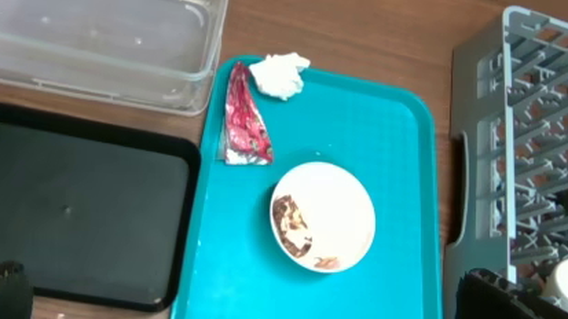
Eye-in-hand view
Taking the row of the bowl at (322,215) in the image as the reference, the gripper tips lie below it.
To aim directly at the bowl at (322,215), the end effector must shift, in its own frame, down.
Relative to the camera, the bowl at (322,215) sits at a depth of 0.517 m.
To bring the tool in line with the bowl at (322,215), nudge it right.
